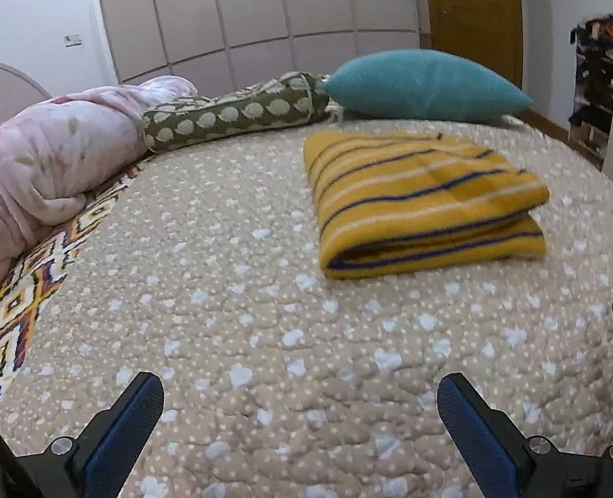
How long would a straight line from the surface at (432,212) to the beige heart-print quilt at (250,349) be, in inches? Answer: 7.4 inches
Point to the folded mustard-yellow striped garment. Answer: (425,206)
Can you tell how far the teal cushion at (425,85) is from the camera, in inches? Answer: 21.6 inches
